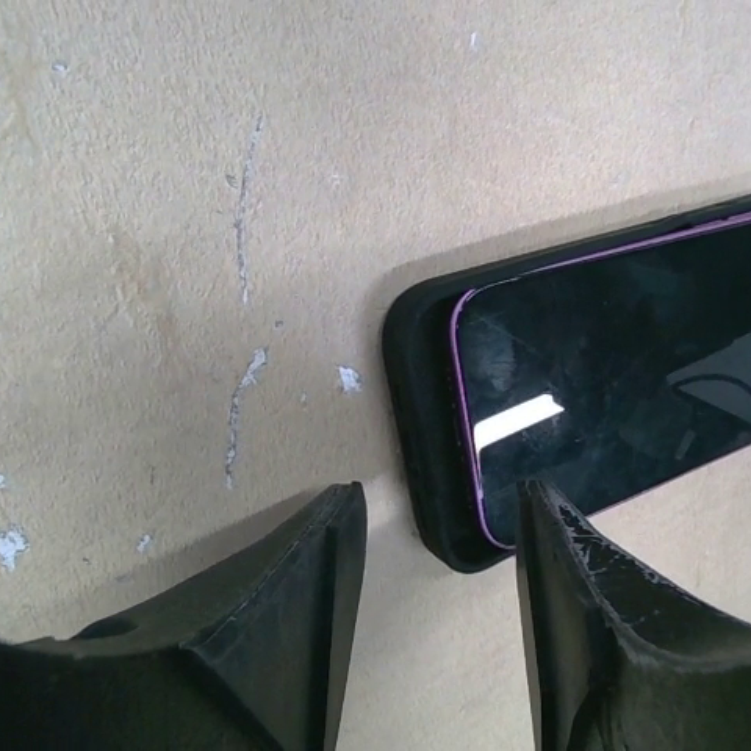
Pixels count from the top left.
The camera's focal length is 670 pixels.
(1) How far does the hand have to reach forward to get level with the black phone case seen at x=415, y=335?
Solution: 2.9 centimetres
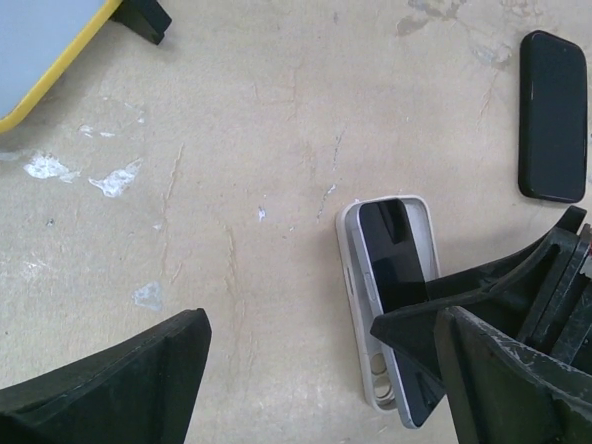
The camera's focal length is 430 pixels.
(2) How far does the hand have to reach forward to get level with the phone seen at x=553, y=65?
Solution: 30.0 centimetres
